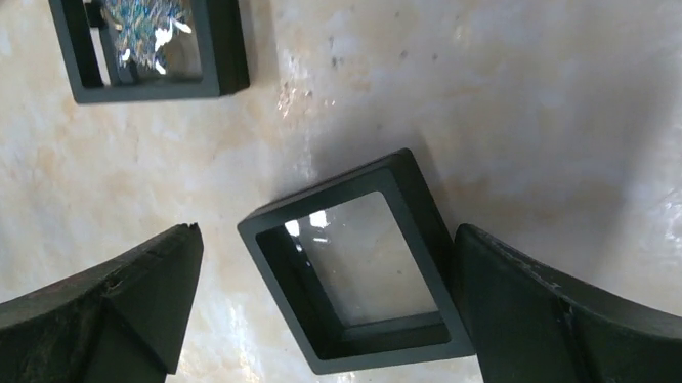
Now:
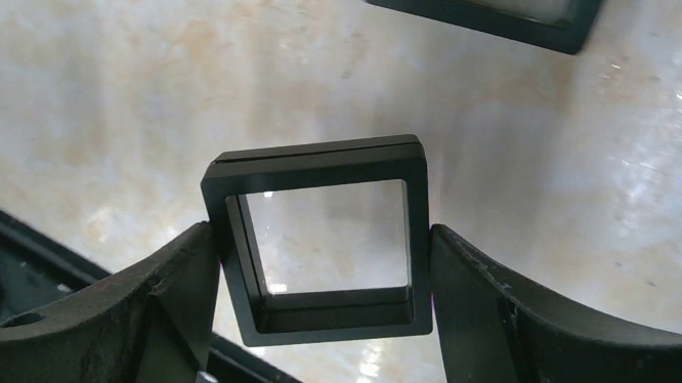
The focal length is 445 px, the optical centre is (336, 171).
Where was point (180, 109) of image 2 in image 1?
[55, 219]
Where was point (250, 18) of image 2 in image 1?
[67, 134]
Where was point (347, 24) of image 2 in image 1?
[120, 118]
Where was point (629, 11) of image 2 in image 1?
[270, 48]
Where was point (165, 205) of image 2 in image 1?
hidden
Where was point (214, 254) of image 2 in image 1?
on the gripper
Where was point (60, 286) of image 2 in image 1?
out of view
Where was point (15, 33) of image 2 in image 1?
out of view
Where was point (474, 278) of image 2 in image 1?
on the gripper
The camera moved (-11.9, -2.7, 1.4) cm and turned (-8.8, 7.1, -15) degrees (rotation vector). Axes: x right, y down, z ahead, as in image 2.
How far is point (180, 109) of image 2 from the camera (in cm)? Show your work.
Match in image 1: (55, 219)
Lens distortion: small
Corrected for the turn = (55, 219) rotated by (8.8, -7.1, 15) degrees = (-25, 63)
Shift in x = -25 - 180 = -205 px
Pixels from centre = -25 - 336 = -361 px
Depth = (focal length * move right - pixels from centre * move ahead) / shift = (445 * (-11.9) - (-361) * 1.4) / (-205) = (-5295.5 - (-505.4)) / (-205) = -4790.1 / (-205) = 23.4 cm
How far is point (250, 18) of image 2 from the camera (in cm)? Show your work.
Match in image 1: (67, 134)
Lens distortion: small
Corrected for the turn = (67, 134) rotated by (8.8, -7.1, 15) degrees = (4, -28)
Shift in x = 4 - 250 = -246 px
Pixels from centre = 4 - 336 = -332 px
Depth = (focal length * move right - pixels from centre * move ahead) / shift = (445 * (-11.9) - (-332) * 1.4) / (-246) = (-5295.5 - (-464.8)) / (-246) = -4830.7 / (-246) = 19.6 cm
